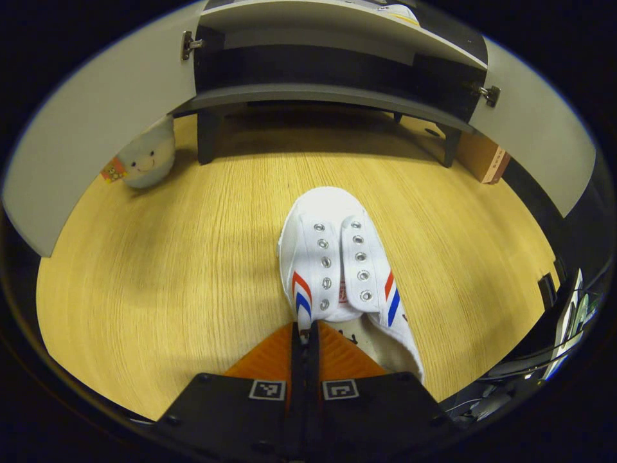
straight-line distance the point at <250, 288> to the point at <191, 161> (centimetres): 27
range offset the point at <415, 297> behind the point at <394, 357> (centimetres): 5
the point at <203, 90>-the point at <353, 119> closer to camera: point at <203, 90>
